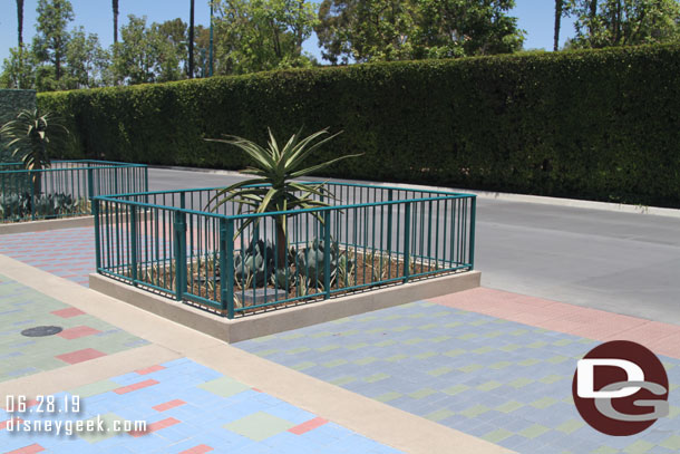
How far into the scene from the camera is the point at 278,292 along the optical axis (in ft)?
24.3

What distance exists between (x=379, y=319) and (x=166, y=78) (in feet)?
149

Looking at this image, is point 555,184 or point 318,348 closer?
point 318,348

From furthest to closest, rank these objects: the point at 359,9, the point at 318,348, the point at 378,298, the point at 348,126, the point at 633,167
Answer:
the point at 359,9, the point at 348,126, the point at 633,167, the point at 378,298, the point at 318,348

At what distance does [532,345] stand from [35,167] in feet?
39.6

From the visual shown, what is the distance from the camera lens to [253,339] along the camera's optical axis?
6.48 m

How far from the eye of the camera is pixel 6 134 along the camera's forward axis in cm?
1510

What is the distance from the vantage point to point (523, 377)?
18.2 ft

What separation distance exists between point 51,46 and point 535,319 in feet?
185

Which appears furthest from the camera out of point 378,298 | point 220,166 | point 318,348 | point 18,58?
point 18,58

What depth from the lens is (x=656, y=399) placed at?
5.12 m

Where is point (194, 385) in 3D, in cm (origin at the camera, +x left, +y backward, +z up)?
(112, -530, -122)

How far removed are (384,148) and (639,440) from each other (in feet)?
60.7

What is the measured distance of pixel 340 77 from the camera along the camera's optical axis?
916 inches

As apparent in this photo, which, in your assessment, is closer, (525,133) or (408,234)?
(408,234)

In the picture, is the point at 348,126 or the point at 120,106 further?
the point at 120,106

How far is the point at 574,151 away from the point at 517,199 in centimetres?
196

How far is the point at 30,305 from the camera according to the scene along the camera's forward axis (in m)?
7.64

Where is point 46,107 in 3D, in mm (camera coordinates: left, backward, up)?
(16240, -37906, 6595)

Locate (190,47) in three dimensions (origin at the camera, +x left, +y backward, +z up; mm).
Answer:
(10169, -46500, 12172)

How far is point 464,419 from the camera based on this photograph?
475cm

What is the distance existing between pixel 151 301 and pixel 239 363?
1928mm

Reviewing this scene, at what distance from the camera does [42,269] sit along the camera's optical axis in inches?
378
